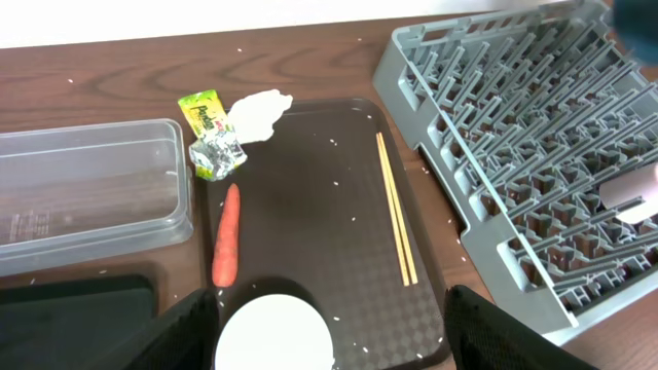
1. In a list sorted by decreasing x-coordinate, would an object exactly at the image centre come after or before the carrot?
before
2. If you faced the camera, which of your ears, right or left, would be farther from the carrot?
left
